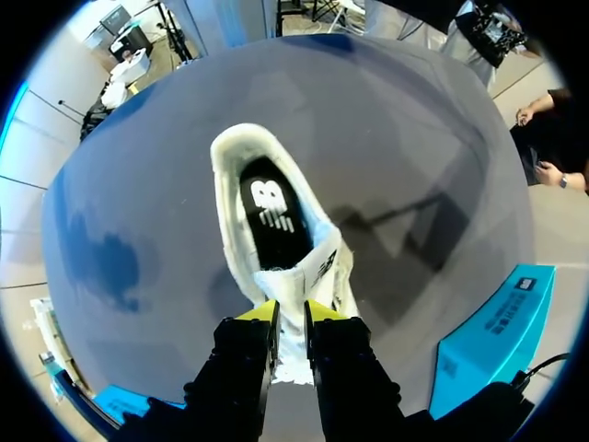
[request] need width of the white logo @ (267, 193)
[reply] approximately 2 centimeters
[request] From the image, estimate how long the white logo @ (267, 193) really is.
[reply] approximately 5 centimeters
